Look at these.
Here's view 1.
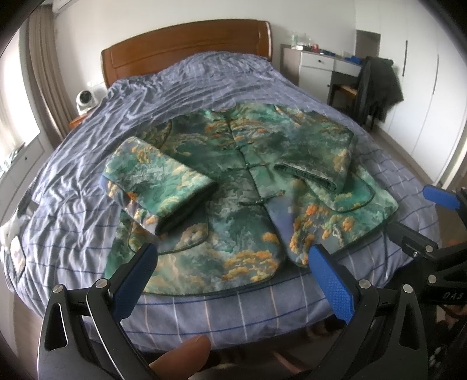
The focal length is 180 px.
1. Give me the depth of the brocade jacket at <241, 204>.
299 mm
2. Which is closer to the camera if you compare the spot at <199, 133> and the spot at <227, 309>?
The spot at <227, 309>
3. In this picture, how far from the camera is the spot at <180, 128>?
520 mm
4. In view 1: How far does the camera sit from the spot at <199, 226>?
277 mm
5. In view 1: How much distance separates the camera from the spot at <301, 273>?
249 mm
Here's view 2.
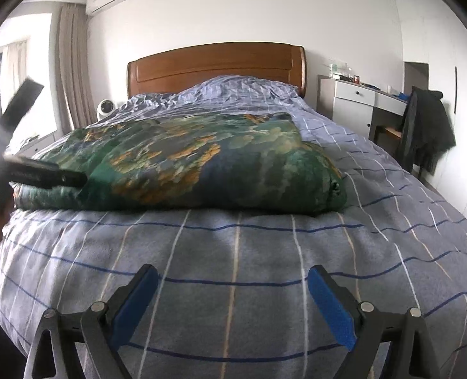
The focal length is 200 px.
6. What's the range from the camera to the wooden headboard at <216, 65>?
1623 mm
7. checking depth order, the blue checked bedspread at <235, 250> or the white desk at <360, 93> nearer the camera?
The blue checked bedspread
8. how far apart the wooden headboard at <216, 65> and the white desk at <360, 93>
1316 mm
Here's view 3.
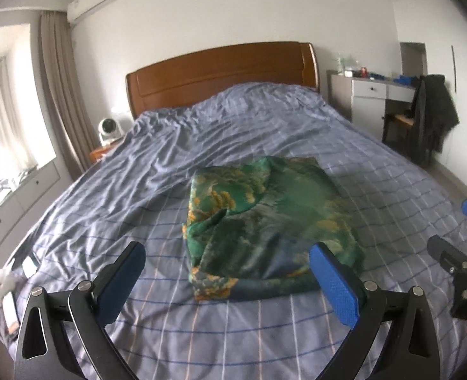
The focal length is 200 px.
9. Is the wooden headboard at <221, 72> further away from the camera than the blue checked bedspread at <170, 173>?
Yes
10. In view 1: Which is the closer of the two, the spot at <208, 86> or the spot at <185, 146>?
The spot at <185, 146>
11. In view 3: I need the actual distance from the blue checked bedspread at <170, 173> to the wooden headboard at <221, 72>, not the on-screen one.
1306 mm
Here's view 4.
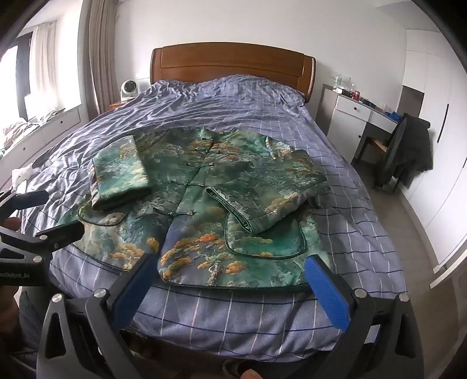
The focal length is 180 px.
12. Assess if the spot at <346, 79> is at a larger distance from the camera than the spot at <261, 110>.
Yes
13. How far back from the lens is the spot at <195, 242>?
282 mm
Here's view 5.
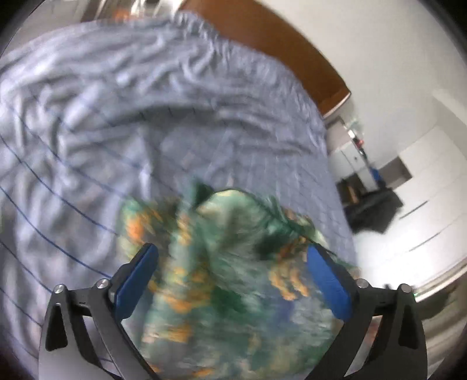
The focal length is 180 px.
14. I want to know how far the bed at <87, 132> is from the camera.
188 mm
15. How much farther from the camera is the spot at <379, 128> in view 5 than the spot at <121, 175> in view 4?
1234 mm
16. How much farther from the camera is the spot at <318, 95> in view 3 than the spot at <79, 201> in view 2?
1022 mm
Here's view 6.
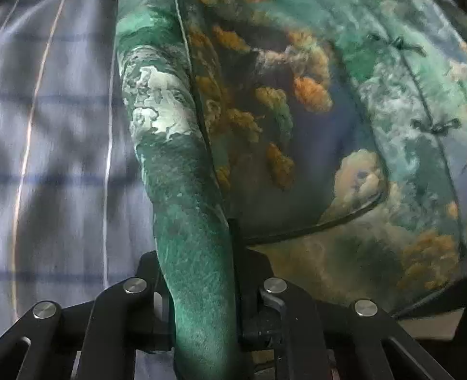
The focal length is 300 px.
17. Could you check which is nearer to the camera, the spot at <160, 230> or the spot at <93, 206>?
The spot at <160, 230>
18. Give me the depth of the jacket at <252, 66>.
183 mm
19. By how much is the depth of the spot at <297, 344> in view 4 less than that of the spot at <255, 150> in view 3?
552 mm
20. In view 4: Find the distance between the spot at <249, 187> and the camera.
378 mm
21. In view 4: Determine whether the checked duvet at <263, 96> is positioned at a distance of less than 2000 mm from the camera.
Yes
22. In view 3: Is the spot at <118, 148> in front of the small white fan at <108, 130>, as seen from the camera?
Yes
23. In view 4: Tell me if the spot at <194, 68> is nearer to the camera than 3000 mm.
Yes
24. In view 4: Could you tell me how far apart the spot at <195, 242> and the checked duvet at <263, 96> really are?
1435 mm
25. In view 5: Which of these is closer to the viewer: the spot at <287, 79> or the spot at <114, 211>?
The spot at <114, 211>
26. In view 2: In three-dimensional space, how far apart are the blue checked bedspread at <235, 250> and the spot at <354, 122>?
1780 mm
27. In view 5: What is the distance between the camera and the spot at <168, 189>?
246 mm
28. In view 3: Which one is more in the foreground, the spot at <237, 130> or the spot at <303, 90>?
The spot at <237, 130>
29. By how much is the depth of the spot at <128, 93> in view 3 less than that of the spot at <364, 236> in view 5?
288 mm
